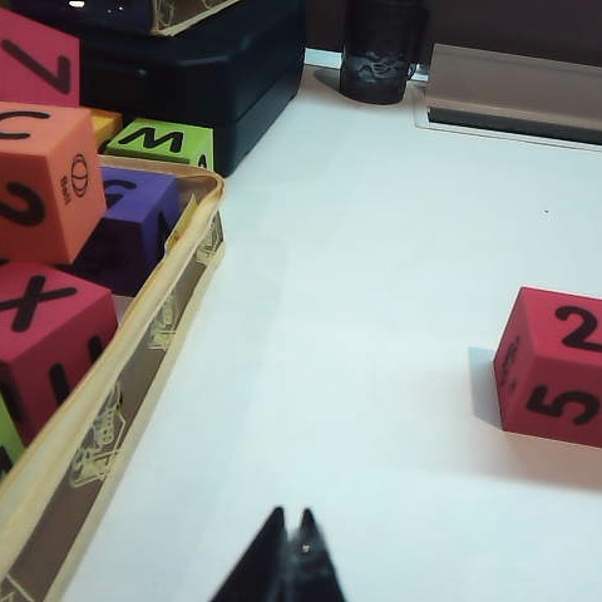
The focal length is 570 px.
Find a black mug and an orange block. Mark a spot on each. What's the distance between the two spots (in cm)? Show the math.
Black mug: pixel (384, 30), depth ≈ 58.6 cm
Orange block: pixel (19, 193), depth ≈ 22.8 cm
Difference across the image ≈ 29.0 cm
Depth difference = 58.6 − 22.8 = 35.8 cm
Distance = √(difference across the image² + depth difference²) = √(29.0² + 35.8²) = 46.1 cm
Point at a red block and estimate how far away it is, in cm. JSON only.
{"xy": [575, 373], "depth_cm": 24.6}
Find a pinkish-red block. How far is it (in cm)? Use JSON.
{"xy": [28, 326], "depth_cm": 21.4}
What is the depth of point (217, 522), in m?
0.220
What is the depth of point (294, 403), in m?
0.272
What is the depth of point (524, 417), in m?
0.266
